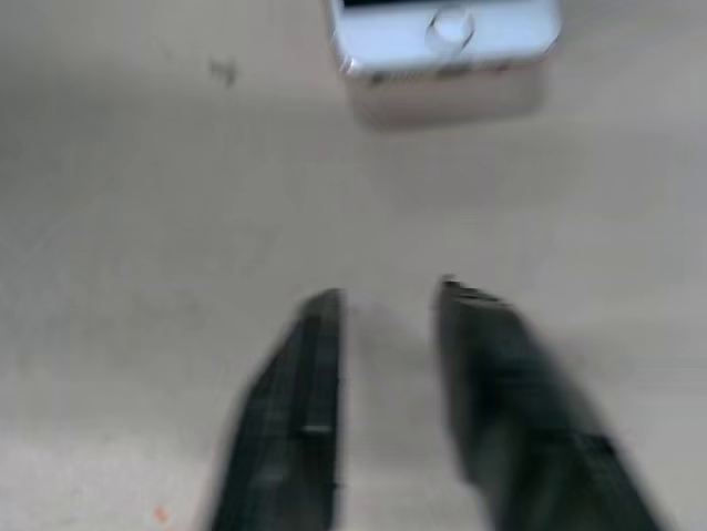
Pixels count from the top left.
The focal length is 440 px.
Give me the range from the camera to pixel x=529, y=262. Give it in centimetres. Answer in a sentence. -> The camera depth at pixel x=529, y=262 is 12 cm.
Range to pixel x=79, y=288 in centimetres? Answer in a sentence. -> From where the picture was taken, pixel x=79, y=288 is about 11 cm away.
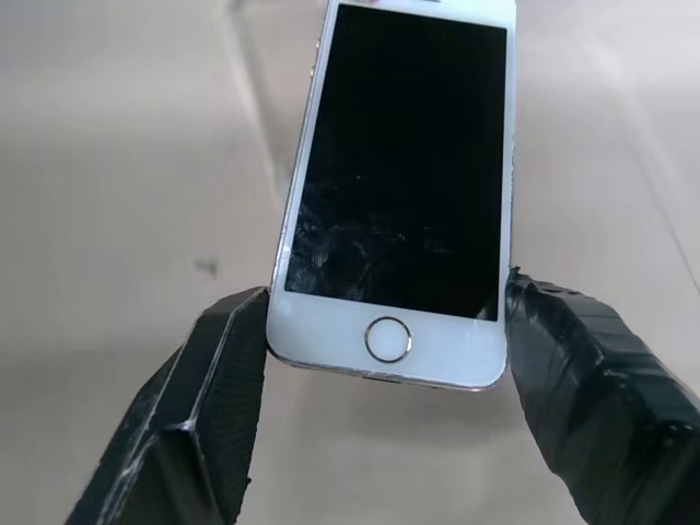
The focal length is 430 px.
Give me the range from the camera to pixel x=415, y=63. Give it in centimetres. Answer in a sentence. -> The camera depth at pixel x=415, y=63 is 11 cm.
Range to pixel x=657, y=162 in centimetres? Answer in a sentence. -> From where the picture was taken, pixel x=657, y=162 is about 19 cm away.
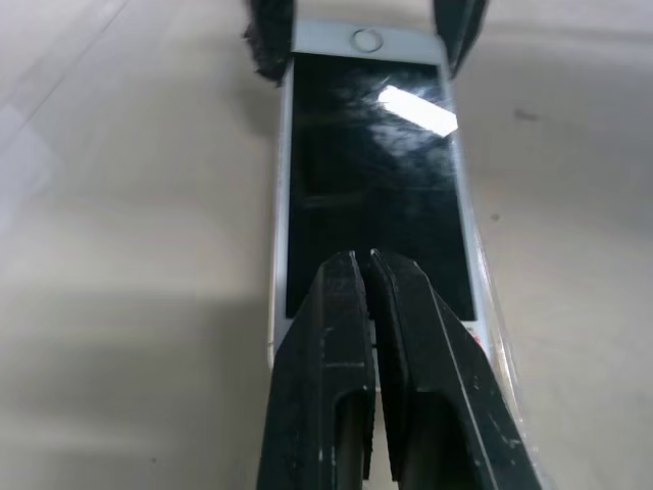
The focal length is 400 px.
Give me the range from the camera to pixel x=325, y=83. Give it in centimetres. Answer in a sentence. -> The camera depth at pixel x=325, y=83 is 13 cm.
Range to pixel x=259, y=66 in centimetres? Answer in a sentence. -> From where the picture was taken, pixel x=259, y=66 is about 13 cm away.
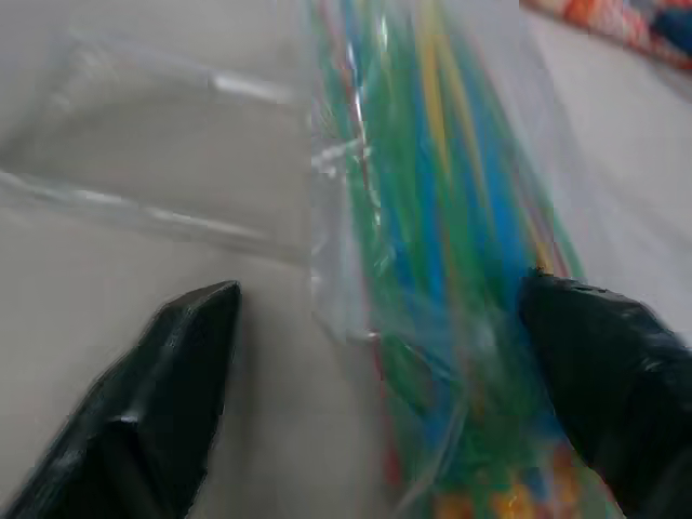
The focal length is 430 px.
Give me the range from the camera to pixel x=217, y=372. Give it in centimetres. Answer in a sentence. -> The camera depth at pixel x=217, y=372 is 8 cm.
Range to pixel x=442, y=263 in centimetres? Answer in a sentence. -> From where the picture was taken, pixel x=442, y=263 is about 10 cm away.
